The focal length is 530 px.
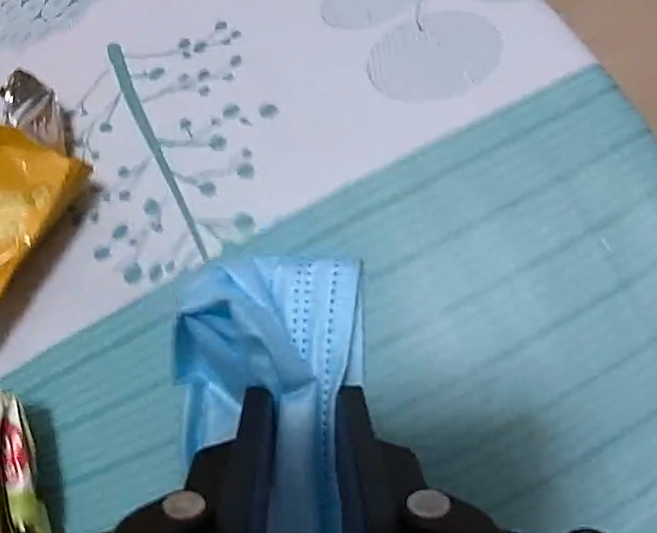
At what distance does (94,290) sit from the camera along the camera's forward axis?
152mm

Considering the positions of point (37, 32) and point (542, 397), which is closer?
point (542, 397)

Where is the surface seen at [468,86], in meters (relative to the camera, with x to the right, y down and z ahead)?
(0.041, -0.052, 0.144)

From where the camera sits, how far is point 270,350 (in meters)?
0.117

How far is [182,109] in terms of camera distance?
164mm

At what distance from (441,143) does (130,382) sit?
4.37 inches

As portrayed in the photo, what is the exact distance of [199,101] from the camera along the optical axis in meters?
0.163

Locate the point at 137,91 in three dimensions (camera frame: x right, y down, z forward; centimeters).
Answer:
(-6.7, -6.2, 17.1)

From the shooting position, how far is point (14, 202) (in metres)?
0.149

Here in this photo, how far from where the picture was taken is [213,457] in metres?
0.092

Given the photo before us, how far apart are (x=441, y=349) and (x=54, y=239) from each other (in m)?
0.129

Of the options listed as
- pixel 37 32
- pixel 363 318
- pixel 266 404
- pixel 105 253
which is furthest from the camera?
pixel 37 32

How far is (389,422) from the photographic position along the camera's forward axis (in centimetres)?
12.5

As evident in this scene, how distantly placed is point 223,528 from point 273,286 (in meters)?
0.066

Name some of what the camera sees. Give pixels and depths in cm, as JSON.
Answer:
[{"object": "blue face mask", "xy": [292, 354], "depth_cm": 11.9}, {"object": "tablecloth", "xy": [560, 319], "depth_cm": 12.2}]

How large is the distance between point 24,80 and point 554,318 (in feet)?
0.628

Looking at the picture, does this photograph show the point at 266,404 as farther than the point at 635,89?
No

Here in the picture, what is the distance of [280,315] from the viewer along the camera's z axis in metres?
0.125
